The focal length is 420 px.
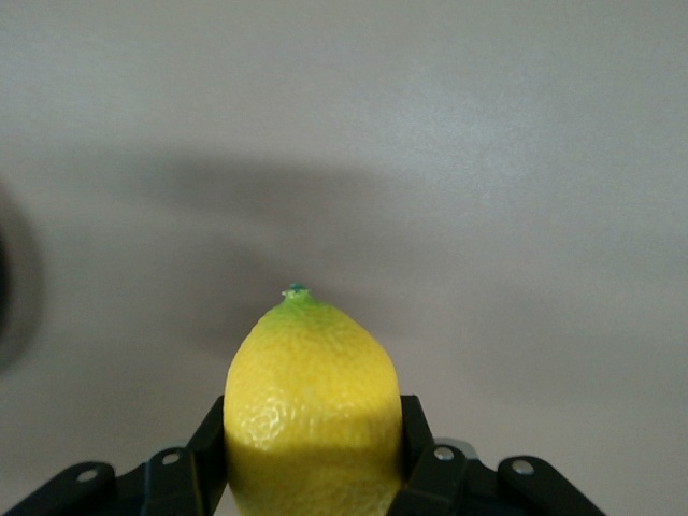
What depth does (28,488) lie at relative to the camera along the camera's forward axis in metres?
0.347

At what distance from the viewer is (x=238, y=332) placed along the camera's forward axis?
1.006 ft

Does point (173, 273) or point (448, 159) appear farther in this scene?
point (173, 273)

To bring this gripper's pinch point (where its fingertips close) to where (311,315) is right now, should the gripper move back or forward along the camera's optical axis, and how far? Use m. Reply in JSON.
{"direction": "back", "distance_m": 0.026}

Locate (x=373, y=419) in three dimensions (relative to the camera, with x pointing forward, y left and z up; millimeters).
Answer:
(117, -8, -45)

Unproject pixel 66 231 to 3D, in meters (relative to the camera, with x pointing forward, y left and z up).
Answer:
(0.294, 0.200, 0.020)

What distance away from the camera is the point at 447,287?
29.1 centimetres

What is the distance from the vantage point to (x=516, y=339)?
29.8cm

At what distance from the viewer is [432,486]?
97mm

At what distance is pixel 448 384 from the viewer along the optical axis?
0.308 meters

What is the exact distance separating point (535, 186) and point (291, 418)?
0.233 meters

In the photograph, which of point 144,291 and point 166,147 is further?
point 144,291

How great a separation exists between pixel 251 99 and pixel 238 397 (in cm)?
20.8

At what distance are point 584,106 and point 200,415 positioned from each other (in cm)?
34.9

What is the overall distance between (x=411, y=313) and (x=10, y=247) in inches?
11.56

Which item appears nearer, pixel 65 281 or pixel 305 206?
pixel 305 206

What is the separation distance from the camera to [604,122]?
0.262 meters

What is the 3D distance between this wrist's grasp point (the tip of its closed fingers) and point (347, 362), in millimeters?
51

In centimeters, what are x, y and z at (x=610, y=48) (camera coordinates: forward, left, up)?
(25.2, -16.1, 12.9)

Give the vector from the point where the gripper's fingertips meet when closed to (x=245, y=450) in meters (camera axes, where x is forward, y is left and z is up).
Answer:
(-0.049, 0.017, 0.007)

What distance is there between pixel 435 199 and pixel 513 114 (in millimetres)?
71

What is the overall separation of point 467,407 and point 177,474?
0.253 metres

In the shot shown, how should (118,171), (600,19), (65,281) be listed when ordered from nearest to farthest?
(600,19), (118,171), (65,281)

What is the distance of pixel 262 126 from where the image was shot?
27.2cm

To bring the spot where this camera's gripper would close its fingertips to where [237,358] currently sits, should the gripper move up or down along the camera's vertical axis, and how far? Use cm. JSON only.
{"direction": "up", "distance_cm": 2.8}

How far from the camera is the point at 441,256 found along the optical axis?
28.6 centimetres

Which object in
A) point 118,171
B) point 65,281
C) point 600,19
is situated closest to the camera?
point 600,19
